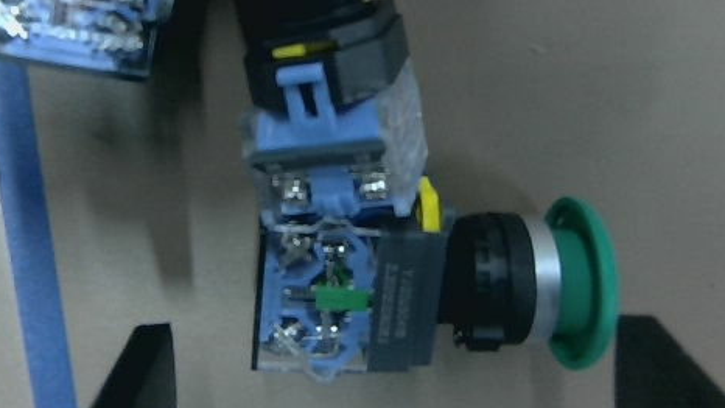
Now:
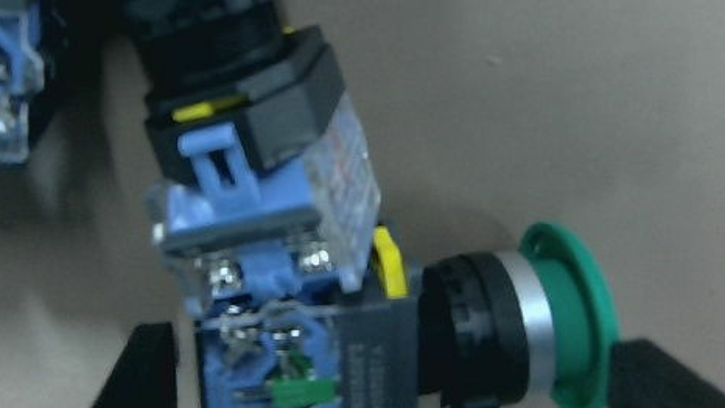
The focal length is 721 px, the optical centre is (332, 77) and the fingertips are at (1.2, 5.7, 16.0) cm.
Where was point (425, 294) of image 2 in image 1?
[453, 238]
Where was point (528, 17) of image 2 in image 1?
[571, 15]
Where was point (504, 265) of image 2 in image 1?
[526, 224]
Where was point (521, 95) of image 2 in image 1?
[559, 83]
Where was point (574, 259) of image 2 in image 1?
[590, 232]
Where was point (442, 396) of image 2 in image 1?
[455, 326]
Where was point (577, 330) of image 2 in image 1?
[582, 292]
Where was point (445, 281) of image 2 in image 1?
[473, 228]
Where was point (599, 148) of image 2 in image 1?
[623, 139]
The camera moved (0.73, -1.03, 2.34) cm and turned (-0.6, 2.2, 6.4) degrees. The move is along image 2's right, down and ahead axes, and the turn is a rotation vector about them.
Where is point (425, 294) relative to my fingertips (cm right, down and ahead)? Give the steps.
Same point in image 1: (453, 238)
Lens distortion: small
Corrected for the turn = (453, 238) rotated by (0.6, -2.2, -6.4) degrees = (441, 216)
Disparity in y = 216 - 294 = -78 px
Pixels from centre = 216 - 77 = 139 px
Depth = (focal length · move down - pixels from centre · move ahead) / disparity = (721 · (-1.03) - 139 · 2.34) / (-78) = (-742.63 - 325.26) / (-78) = -1067.89 / (-78) = 13.7 cm
Right of the camera = (x - centre x) · depth / focal length = (425 - 332) · 13.7 / 721 = 1.8 cm
Down from the camera = (y - centre y) · depth / focal length = (294 - 77) · 13.7 / 721 = 4.1 cm
Offset = (right, down, depth) - fingertips = (1.8, 4.1, 13.7) - (1.2, 5.7, 16.0) = (0.6, -1.6, -2.3) cm
If I closed now, would that point be between the fingertips? no
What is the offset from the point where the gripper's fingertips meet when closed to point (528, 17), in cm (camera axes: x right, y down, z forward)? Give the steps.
Same point in image 1: (571, 15)
Lens distortion: small
Corrected for the turn = (571, 15) rotated by (0.6, -2.2, -6.4) degrees = (532, -16)
Disparity in y = -16 - 17 = -33 px
Pixels from centre = -16 - 77 = -93 px
Depth = (focal length · move down - pixels from centre · move ahead) / disparity = (721 · (-1.03) - (-93) · 2.34) / (-33) = (-742.63 - (-217.62)) / (-33) = -525.01 / (-33) = 15.9 cm
Right of the camera = (x - centre x) · depth / focal length = (528 - 332) · 15.9 / 721 = 4.3 cm
Down from the camera = (y - centre y) · depth / focal length = (17 - 77) · 15.9 / 721 = -1.3 cm
Offset = (right, down, depth) - fingertips = (4.3, -1.3, 15.9) - (1.2, 5.7, 16.0) = (3.1, -7.0, -0.1) cm
If I closed now, would that point be between the fingertips? no
